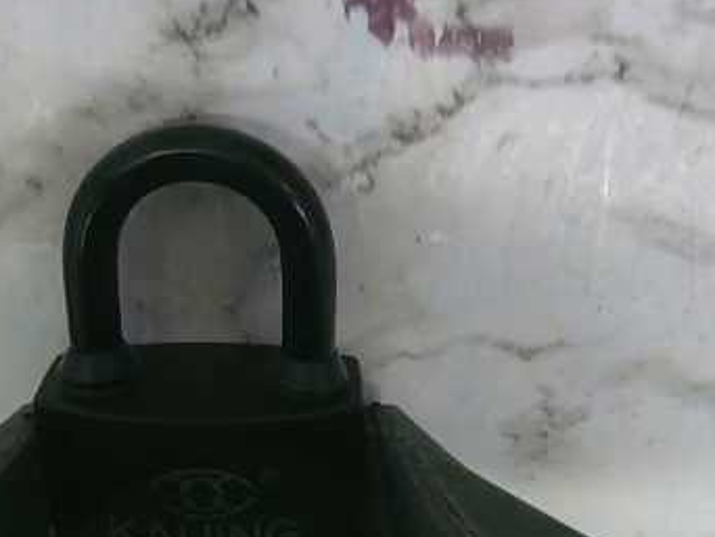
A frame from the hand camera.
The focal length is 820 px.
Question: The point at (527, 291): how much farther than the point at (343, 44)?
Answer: 0.8 inches

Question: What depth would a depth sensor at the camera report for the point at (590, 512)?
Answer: 6.6 inches

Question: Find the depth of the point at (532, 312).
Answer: 5.7 inches

